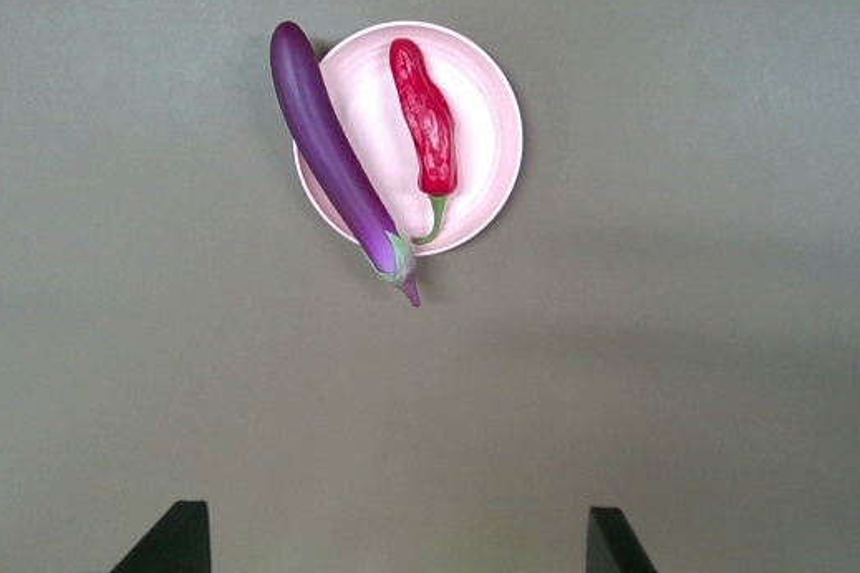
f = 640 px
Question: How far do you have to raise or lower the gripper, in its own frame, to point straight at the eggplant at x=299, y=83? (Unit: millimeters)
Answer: 203 mm up

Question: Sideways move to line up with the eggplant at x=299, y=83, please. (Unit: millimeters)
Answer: 100 mm left

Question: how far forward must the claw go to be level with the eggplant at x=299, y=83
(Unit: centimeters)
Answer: 35.5 cm

